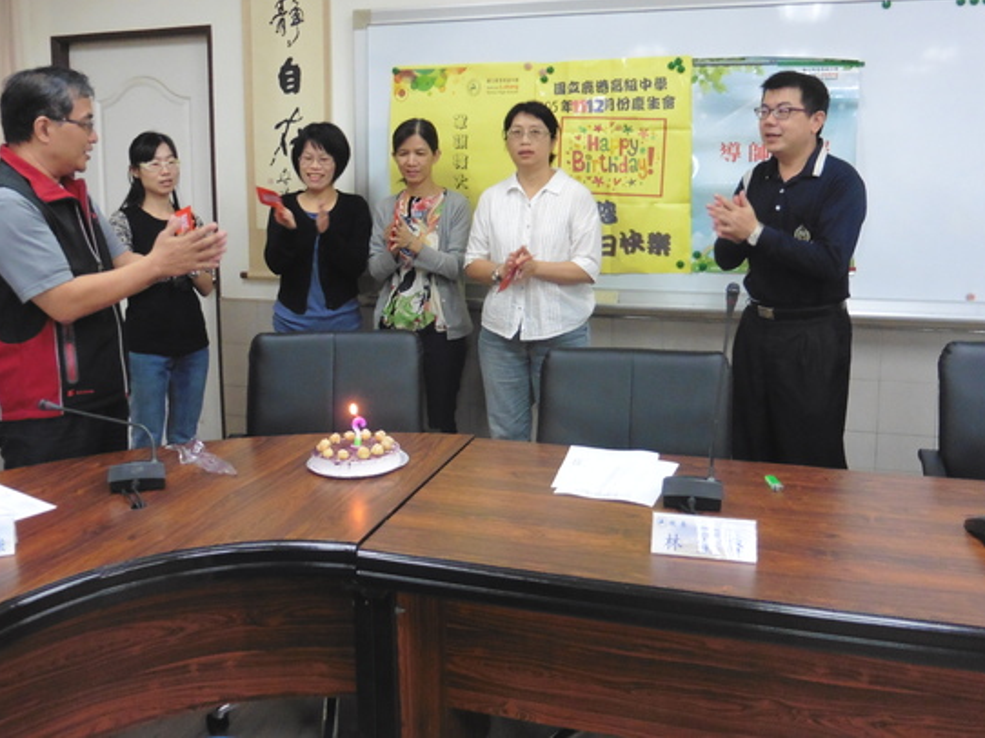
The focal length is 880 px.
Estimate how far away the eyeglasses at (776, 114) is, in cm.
257.0
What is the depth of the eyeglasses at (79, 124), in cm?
214.0
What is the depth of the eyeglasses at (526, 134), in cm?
293.2
